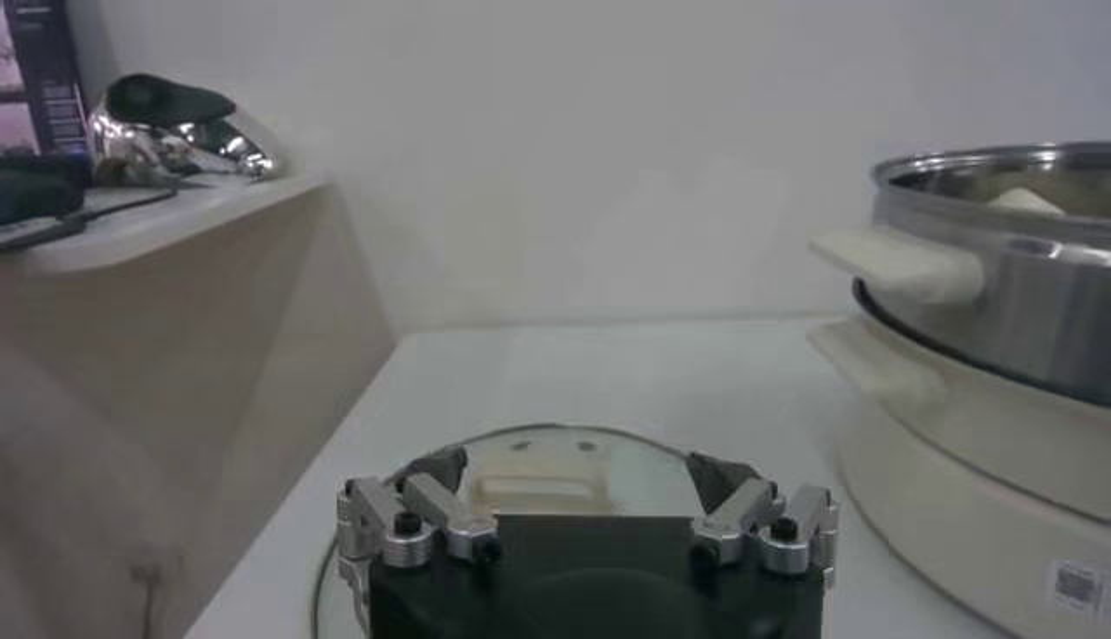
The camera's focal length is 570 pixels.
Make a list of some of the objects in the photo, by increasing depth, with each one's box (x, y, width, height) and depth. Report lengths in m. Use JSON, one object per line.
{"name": "stainless steel steamer pot", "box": [811, 142, 300, 264], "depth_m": 0.248}
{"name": "white electric cooker", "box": [811, 142, 300, 497], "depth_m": 0.263}
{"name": "white shelf", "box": [19, 175, 306, 98], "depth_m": 0.386}
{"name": "white shelf", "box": [186, 318, 821, 321], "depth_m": 0.535}

